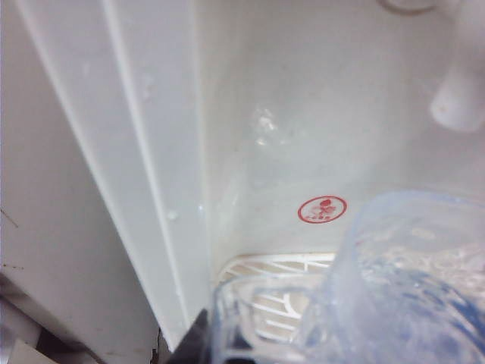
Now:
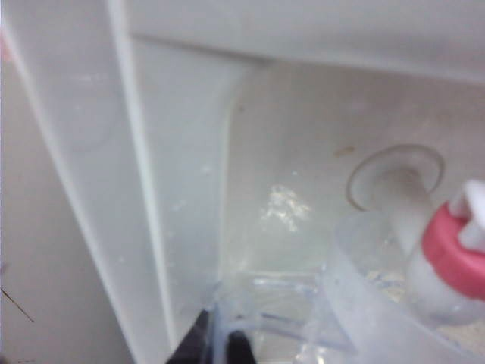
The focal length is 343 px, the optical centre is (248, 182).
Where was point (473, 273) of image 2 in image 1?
out of view
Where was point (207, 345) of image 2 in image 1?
on the gripper
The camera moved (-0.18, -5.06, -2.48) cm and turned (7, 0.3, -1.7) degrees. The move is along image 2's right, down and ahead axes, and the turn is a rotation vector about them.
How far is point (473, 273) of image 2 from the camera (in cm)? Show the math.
Same point in image 1: out of view, so can't triangulate
Depth ≈ 7.4 cm
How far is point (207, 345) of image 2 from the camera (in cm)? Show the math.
Same point in image 1: it moves with the camera, so can't triangulate
Depth ≈ 8.0 cm
